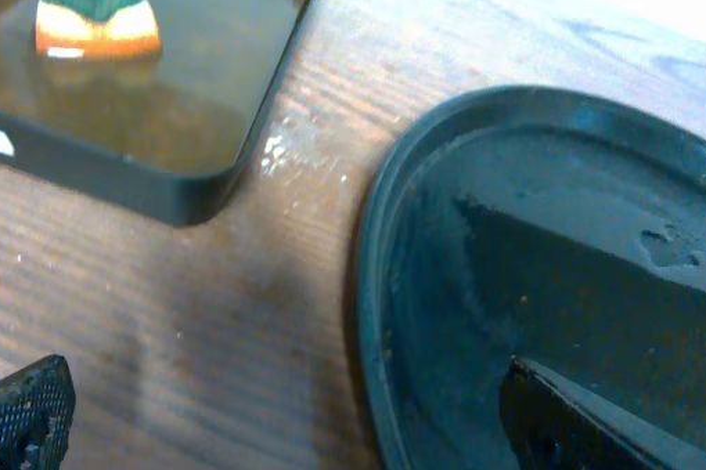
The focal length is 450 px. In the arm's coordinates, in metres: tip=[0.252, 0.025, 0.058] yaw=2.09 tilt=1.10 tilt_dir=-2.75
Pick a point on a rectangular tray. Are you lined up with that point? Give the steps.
Rectangular tray: pixel (134, 130)
Going straight down, the gripper lands at: (233, 439)
Error right in the image ~ -0.056 m
Error up in the image ~ 0.125 m
Image right, in the arm's axes = (cos(yaw), sin(yaw)) = (cos(2.09), sin(2.09)) = (-0.496, 0.868)
Image up, in the arm's axes = (-sin(yaw), cos(yaw)) = (-0.868, -0.496)
Move = error right * image right + error up * image up = -0.056 * (-0.496, 0.868) + 0.125 * (-0.868, -0.496) = (-0.081, -0.111) m
New position = tip + move = (0.252, 0.025) + (-0.081, -0.111) = (0.171, -0.086) m
Distance to move = sqrt((-0.081)**2 + (-0.111)**2) = 0.137 m
Lined up (within 0.02 m)? 0.137 >= 0.02, so no
